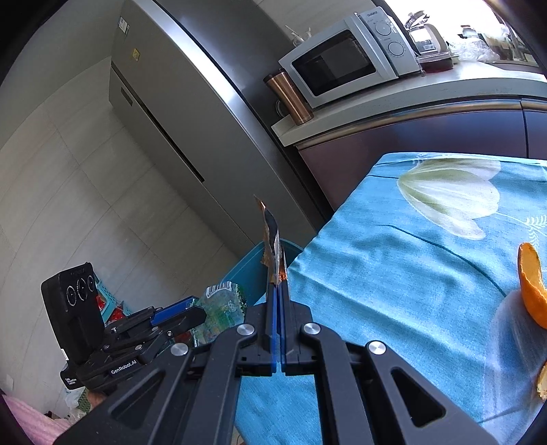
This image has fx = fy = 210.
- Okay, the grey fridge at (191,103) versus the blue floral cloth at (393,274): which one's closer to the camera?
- the blue floral cloth
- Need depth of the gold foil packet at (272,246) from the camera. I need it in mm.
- about 132 millimeters
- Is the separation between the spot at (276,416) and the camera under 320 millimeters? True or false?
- true
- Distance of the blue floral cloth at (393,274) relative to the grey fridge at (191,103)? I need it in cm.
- about 78.4 centimeters
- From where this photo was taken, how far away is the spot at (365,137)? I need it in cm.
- about 48.7 centimeters
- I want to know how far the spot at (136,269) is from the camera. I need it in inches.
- about 46.6 inches
